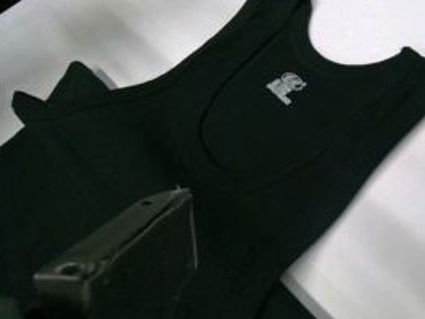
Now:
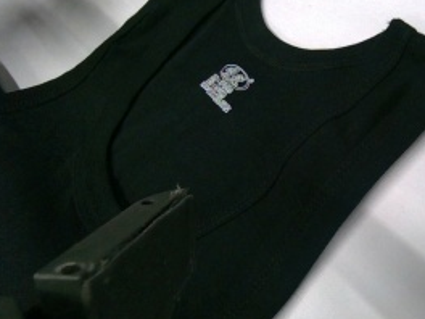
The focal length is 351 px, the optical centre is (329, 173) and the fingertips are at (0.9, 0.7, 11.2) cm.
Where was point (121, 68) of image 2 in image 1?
[205, 73]
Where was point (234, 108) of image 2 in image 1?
[293, 102]
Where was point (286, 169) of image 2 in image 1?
[332, 140]
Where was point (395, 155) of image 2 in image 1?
[405, 132]
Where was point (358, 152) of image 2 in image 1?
[380, 130]
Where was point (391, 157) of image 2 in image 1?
[402, 133]
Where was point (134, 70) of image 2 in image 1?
[215, 74]
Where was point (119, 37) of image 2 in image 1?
[202, 52]
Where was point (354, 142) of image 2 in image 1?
[378, 124]
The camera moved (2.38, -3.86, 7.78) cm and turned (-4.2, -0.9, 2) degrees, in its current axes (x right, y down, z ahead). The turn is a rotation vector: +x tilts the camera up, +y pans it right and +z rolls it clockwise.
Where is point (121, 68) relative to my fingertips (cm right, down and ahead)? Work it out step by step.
Same point in image 1: (205, 73)
Lens distortion: small
With the camera's turn undone = (205, 73) rotated by (4.2, 0.9, -2) degrees = (204, 50)
Shift in x = 204 - 121 = 83 px
Pixels from centre = 204 - 329 = -125 px
Depth = (focal length * move right - pixels from centre * move ahead) / shift = (351 * 2.38 - (-125) * 7.78) / 83 = (835.38 - (-972.5)) / 83 = 1807.88 / 83 = 21.8 cm
Right of the camera = (x - centre x) * depth / focal length = (121 - 329) * 21.8 / 351 = -12.9 cm
Down from the camera = (y - centre y) * depth / focal length = (68 - 173) * 21.8 / 351 = -6.5 cm
From the fingertips = (right, down, depth) - fingertips = (-12.9, -6.5, 21.8) - (0.9, 0.7, 11.2) = (-13.8, -7.2, 10.6) cm
Is that point where the fingertips would close? no
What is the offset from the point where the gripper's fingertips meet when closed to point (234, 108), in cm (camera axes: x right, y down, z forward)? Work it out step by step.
Same point in image 1: (293, 102)
Lens distortion: small
With the camera's turn undone = (293, 102) rotated by (4.2, 0.9, -2) degrees = (295, 76)
Shift in x = 295 - 234 = 61 px
Pixels from centre = 295 - 329 = -34 px
Depth = (focal length * move right - pixels from centre * move ahead) / shift = (351 * 2.38 - (-34) * 7.78) / 61 = (835.38 - (-264.52)) / 61 = 1099.9 / 61 = 18.0 cm
Right of the camera = (x - centre x) * depth / focal length = (234 - 329) * 18.0 / 351 = -4.9 cm
Down from the camera = (y - centre y) * depth / focal length = (108 - 173) * 18.0 / 351 = -3.3 cm
From the fingertips = (right, down, depth) - fingertips = (-4.9, -3.3, 18.0) - (0.9, 0.7, 11.2) = (-5.8, -4.0, 6.8) cm
Is that point where the fingertips would close? no
